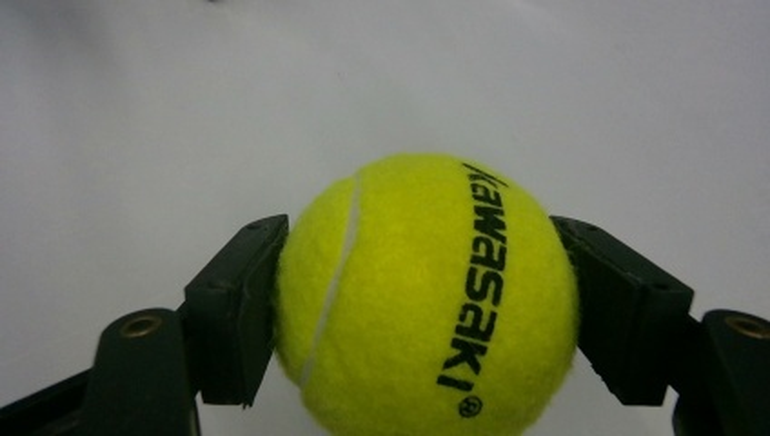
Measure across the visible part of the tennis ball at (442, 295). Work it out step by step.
Actual size ~ 5.8 cm
Edges: (276, 295), (576, 295)
Size in the image = 576 - 276 = 300 px
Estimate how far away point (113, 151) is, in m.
0.168
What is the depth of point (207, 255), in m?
0.156
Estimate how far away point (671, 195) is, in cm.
18.9
